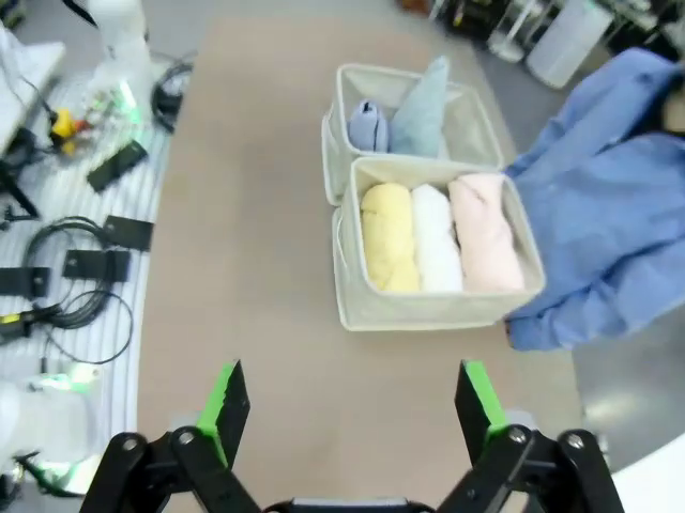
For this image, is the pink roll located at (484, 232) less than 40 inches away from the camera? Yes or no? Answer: Yes.
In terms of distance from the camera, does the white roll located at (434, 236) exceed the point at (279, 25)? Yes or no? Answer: No.
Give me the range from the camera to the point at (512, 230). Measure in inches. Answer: Around 23.6 inches.
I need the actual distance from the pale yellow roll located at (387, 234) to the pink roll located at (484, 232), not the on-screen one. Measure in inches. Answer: Around 5.7 inches.
